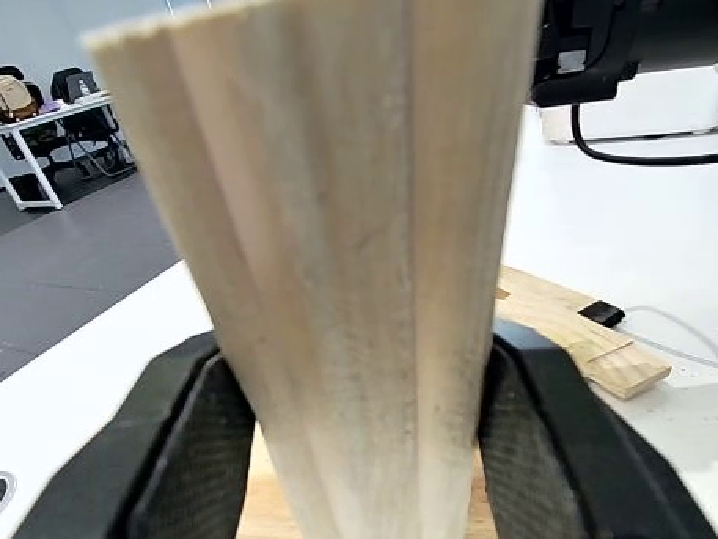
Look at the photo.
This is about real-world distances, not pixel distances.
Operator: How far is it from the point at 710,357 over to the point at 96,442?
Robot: 336 mm
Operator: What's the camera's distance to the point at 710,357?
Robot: 280 mm
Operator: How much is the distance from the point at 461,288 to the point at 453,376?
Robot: 16 mm
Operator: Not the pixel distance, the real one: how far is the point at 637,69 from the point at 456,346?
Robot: 156 mm
